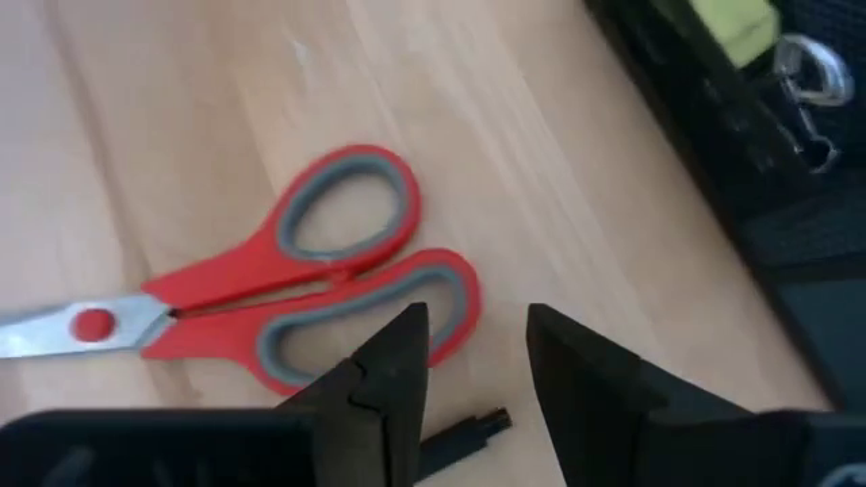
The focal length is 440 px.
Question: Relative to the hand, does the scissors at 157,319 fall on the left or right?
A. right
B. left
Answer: B

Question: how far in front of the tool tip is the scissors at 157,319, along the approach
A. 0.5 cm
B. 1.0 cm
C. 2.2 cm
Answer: C

